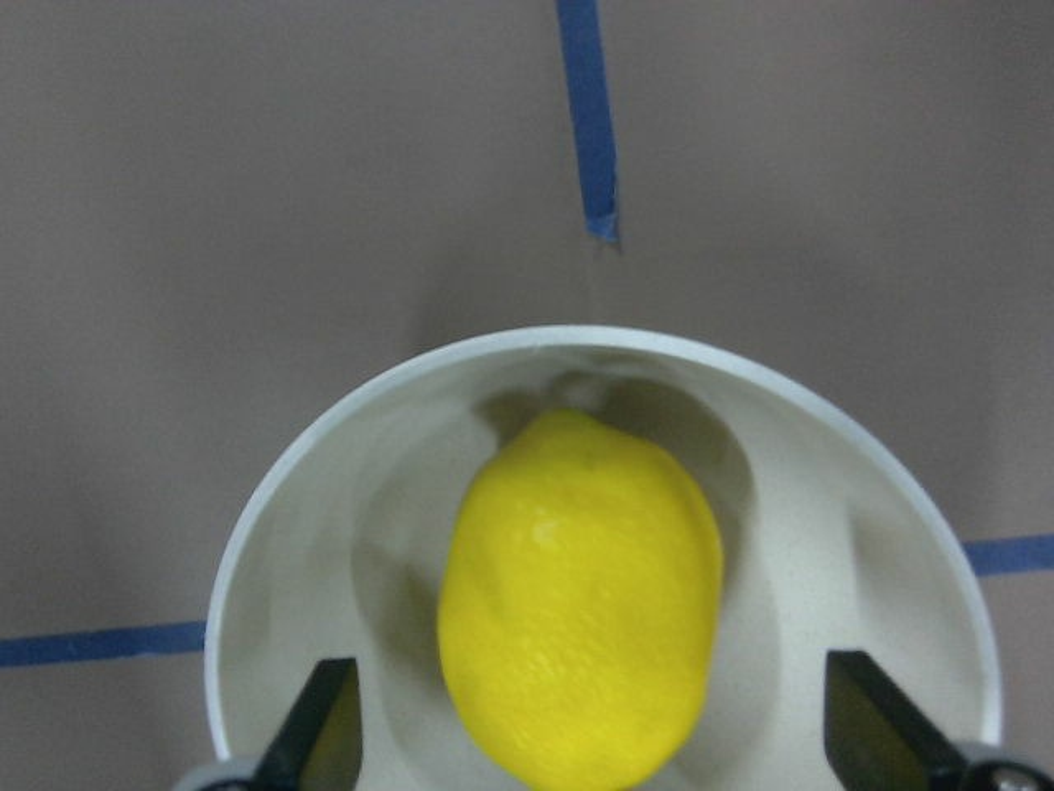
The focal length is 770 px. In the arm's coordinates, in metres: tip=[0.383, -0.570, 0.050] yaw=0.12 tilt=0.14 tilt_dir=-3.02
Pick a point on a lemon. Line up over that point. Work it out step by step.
Lemon: pixel (578, 603)
Where the gripper would land: (586, 671)
Gap right in the image ≈ -0.001 m
Gap up in the image ≈ 0.017 m
Image right, in the arm's axes = (cos(yaw), sin(yaw)) = (cos(0.12), sin(0.12)) = (0.993, 0.120)
Image up, in the arm's axes = (-sin(yaw), cos(yaw)) = (-0.120, 0.993)
Move = gap right · image right + gap up · image up = -0.001 · (0.993, 0.120) + 0.017 · (-0.120, 0.993) = (-0.003, 0.017) m
New position = tip + move = (0.383, -0.570) + (-0.003, 0.017) = (0.380, -0.553) m
Distance to move = √((-0.003)² + 0.017²) = 0.017 m
Already lined up (within 0.02 m)? 0.017 < 0.02, so yes
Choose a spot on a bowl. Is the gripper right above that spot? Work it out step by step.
Bowl: pixel (331, 480)
Where the gripper would land: (586, 671)
Gap right in the image ≈ -0.054 m
Gap up in the image ≈ 0.041 m
Image right, in the arm's axes = (cos(yaw), sin(yaw)) = (cos(0.12), sin(0.12)) = (0.993, 0.120)
Image up, in the arm's axes = (-sin(yaw), cos(yaw)) = (-0.120, 0.993)
Move = gap right · image right + gap up · image up = -0.054 · (0.993, 0.120) + 0.041 · (-0.120, 0.993) = (-0.059, 0.034) m
New position = tip + move = (0.383, -0.570) + (-0.059, 0.034) = (0.324, -0.536) m
Distance to move = √((-0.059)² + 0.034²) = 0.068 m
Lined up (within 0.02 m)? 0.068 ≥ 0.02, so no
